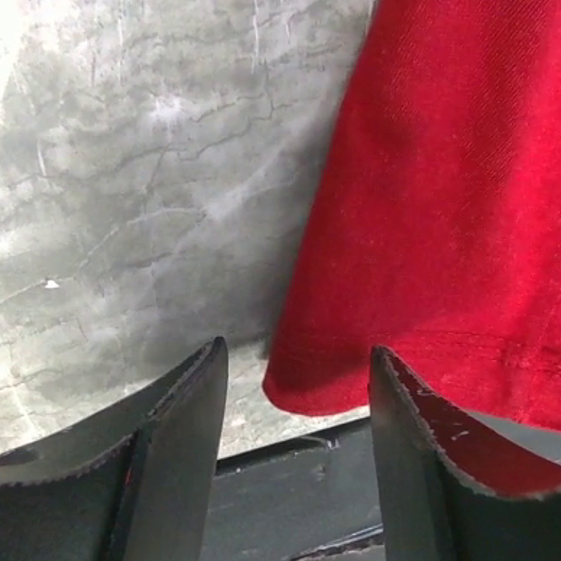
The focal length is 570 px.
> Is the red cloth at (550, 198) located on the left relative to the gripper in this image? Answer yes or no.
No.
